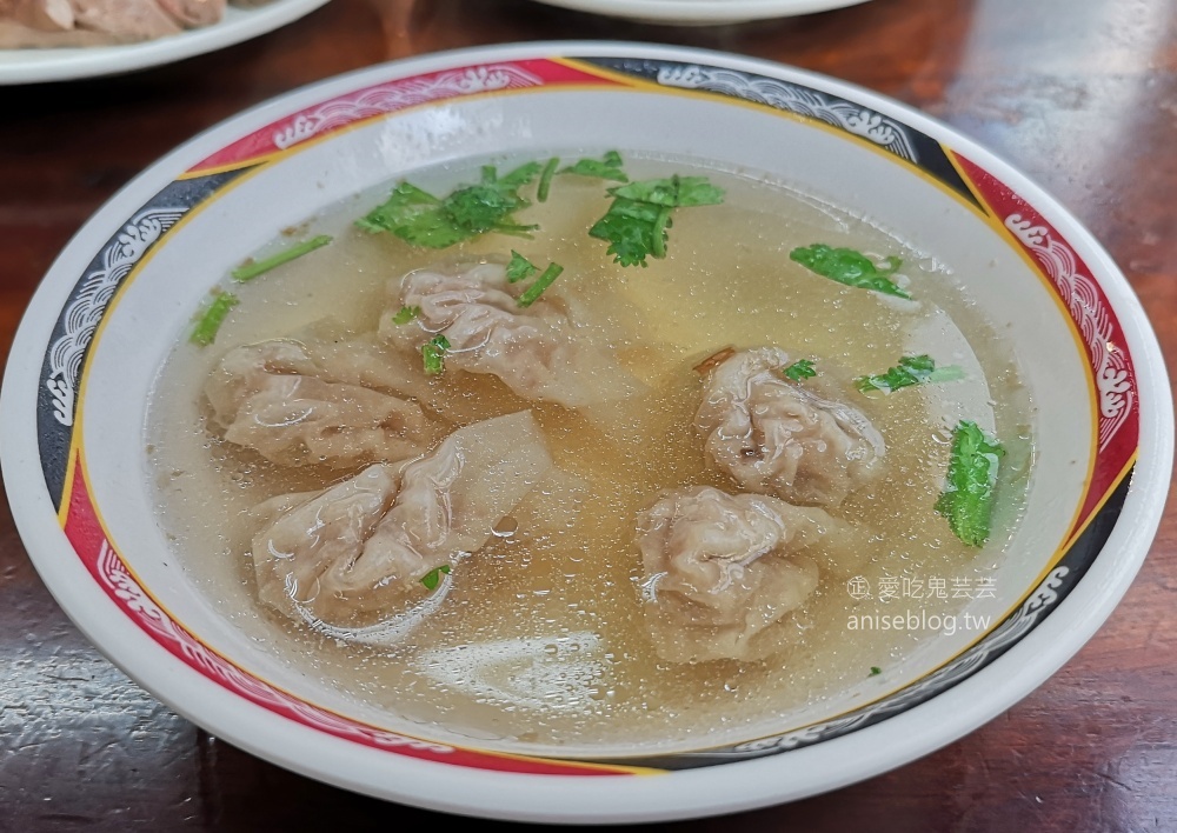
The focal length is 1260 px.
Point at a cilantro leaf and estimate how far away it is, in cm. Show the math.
Pixel: (454, 210)
Edge pixels: (356, 224), (523, 198)
Apparent size = √((523 - 356)² + (224 - 198)²) = 169 px
Physical size ≈ 3.6 cm
Distance = focal length · physical size / apparent size = 1260 · 3.6 / 169 = 26.8 cm
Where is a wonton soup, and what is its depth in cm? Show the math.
Pixel: (585, 448)
Edge pixels: (154, 455), (1030, 441)
Apparent size = √((1030 - 154)² + (455 - 441)²) = 876 px
Physical size ≈ 15.4 cm
Distance = focal length · physical size / apparent size = 1260 · 15.4 / 876 = 22.2 cm
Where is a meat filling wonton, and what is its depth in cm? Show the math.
Pixel: (394, 524)
Edge pixels: (260, 594), (543, 446)
Apparent size = √((543 - 260)² + (594 - 446)²) = 319 px
Physical size ≈ 5.3 cm
Distance = focal length · physical size / apparent size = 1260 · 5.3 / 319 = 20.9 cm
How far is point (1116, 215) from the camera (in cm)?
28.1
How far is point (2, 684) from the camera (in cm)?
19.4
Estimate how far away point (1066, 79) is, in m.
0.329
